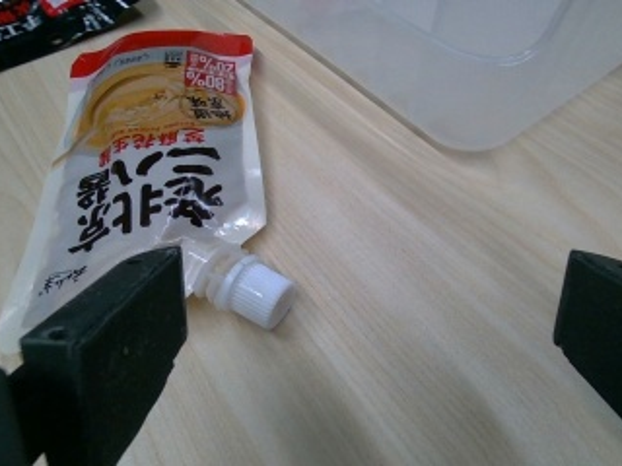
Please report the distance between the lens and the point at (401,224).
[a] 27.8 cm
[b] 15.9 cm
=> [b] 15.9 cm
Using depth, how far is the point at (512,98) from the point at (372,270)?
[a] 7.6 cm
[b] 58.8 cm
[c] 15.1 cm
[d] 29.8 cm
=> [a] 7.6 cm
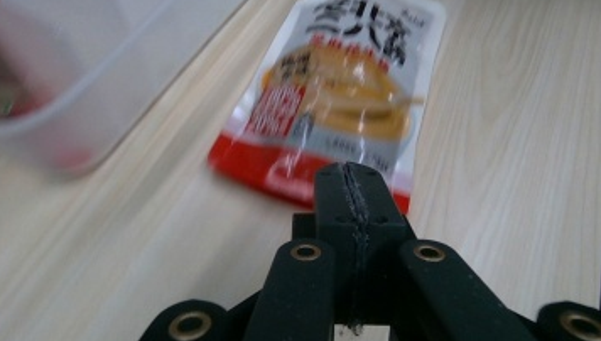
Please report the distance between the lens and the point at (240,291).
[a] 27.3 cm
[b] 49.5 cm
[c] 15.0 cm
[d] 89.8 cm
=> [c] 15.0 cm
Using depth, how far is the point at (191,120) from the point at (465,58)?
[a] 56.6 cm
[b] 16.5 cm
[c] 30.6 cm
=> [b] 16.5 cm
